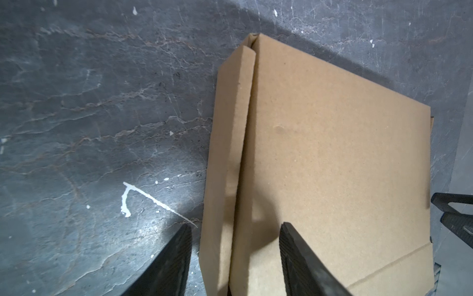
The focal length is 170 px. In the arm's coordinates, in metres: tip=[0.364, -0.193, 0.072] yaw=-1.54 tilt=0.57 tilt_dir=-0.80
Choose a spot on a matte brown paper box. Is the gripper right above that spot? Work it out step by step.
Matte brown paper box: at (321, 142)
Spot straight below the gripper: (230, 230)
Error right in the image ≈ 0.068 m
Error up in the image ≈ 0.047 m
Image right, in the arm's axes = (cos(yaw), sin(yaw)) = (cos(-1.54), sin(-1.54)) = (0.031, -1.000)
Image up, in the arm's axes = (-sin(yaw), cos(yaw)) = (1.000, 0.031)
Move = error right × image right + error up × image up = 0.068 × (0.031, -1.000) + 0.047 × (1.000, 0.031) = (0.049, -0.067) m
Target = tip + move = (0.364, -0.193) + (0.049, -0.067) = (0.413, -0.260) m
Length of the move = √(0.049² + (-0.067)²) = 0.083 m
Lined up (within 0.02 m)? 0.083 ≥ 0.02, so no
